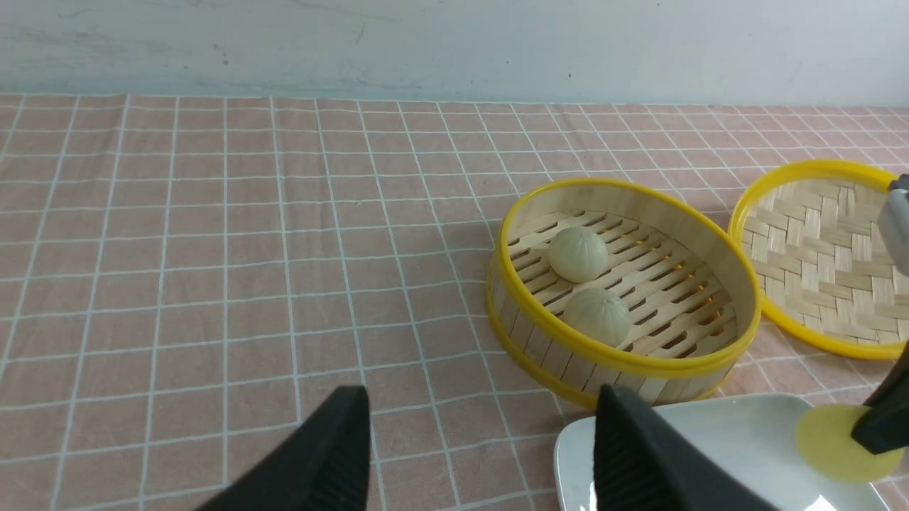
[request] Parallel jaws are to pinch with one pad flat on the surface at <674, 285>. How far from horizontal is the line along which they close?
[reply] 90°
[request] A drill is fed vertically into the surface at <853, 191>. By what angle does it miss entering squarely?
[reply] 36°
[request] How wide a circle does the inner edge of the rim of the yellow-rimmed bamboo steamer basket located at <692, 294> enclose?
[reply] 21.7 cm
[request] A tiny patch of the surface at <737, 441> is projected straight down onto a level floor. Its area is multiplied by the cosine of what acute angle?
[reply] 7°
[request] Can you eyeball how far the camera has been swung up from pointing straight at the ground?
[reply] 47°
